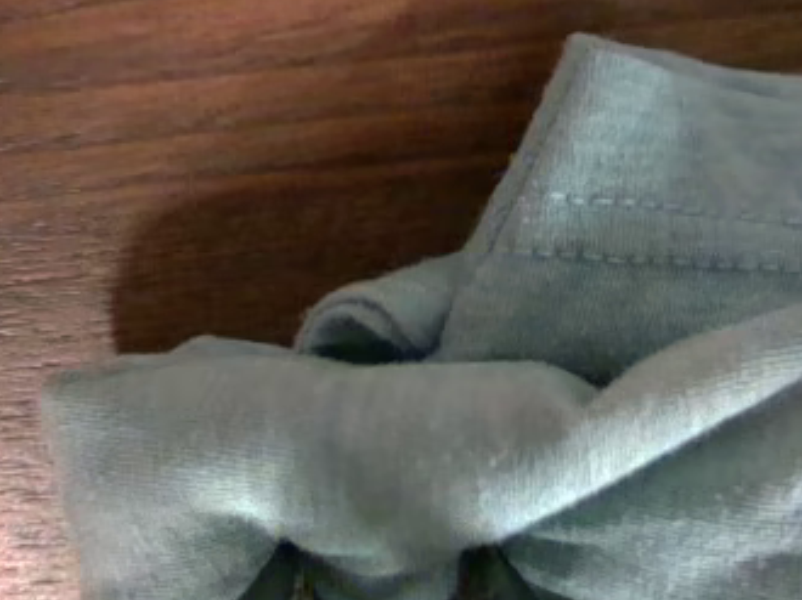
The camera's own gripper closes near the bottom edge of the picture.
Is the grey garment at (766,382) located at the right of the gripper, in this picture? Return JSON.
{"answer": true}
vertical offset of the grey garment from the tool axis in the end effector's frame in centimeters? Return JSON. Use signs: + is up.
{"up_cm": 2.5}
